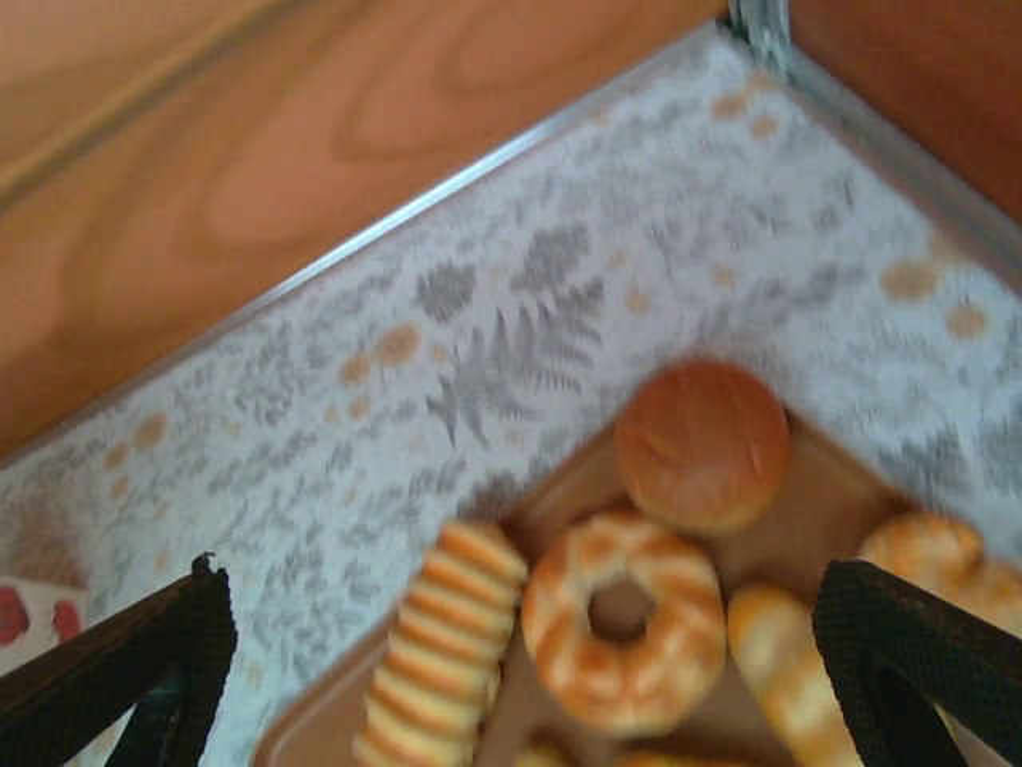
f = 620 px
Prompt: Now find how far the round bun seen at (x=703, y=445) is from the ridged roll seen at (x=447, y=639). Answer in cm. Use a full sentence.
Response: As the crow flies, the ridged roll to the round bun is 16.2 cm.

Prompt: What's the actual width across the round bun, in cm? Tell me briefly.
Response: The true width of the round bun is 8.8 cm.

